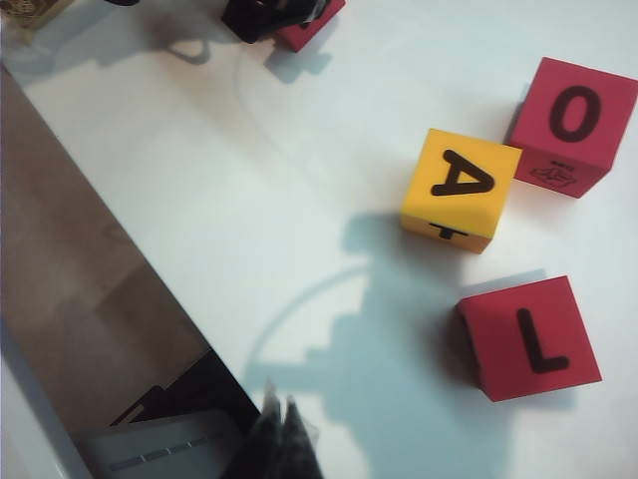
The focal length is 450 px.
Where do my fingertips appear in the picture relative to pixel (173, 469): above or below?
above
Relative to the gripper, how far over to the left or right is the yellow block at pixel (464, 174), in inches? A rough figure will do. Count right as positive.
3
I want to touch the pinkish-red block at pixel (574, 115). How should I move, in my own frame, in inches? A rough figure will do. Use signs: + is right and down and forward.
[5, -1, 7]
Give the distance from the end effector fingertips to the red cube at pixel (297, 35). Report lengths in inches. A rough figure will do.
11
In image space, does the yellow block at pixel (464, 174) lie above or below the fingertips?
above
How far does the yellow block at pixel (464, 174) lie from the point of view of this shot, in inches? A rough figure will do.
9
